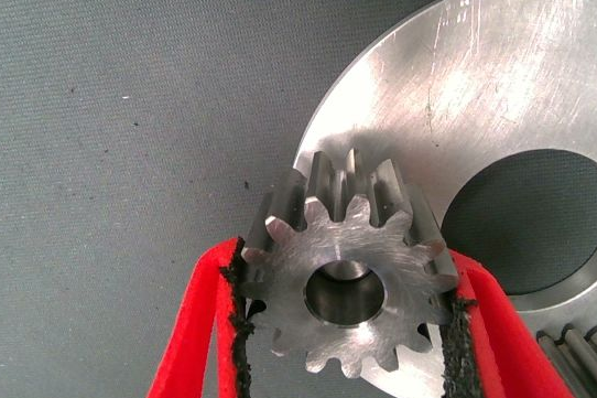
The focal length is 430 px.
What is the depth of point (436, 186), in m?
0.11
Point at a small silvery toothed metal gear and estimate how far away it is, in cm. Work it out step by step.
Pixel: (345, 299)
Edges: (288, 172), (396, 355)
Span in the image = √((396 − 288)² + (355 − 172)²) = 212 px
Real span ≈ 4.4 cm
Depth = focal length × real span / span in the image = 430 × 4.4 / 212 = 8.9 cm
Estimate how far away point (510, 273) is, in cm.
12.6
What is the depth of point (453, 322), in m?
0.08
